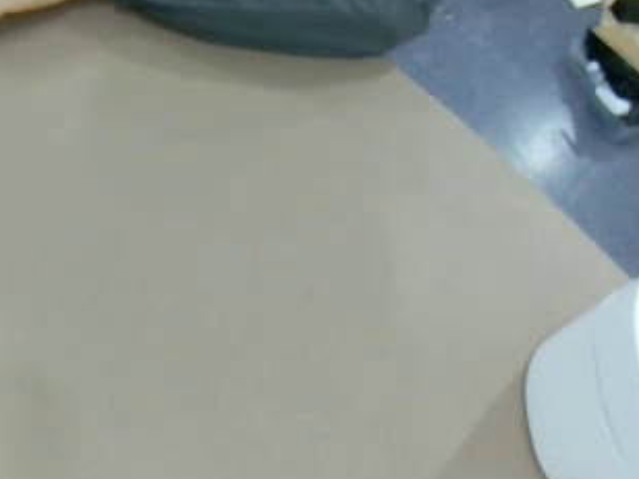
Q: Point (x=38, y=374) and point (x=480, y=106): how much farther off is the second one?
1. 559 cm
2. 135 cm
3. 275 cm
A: 2
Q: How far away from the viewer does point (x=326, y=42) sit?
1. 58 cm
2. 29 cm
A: 1
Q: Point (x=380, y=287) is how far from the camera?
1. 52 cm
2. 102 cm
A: 1
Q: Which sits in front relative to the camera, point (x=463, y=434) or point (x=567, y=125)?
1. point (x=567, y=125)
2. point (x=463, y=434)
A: 2
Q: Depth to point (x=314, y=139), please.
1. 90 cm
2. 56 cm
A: 2
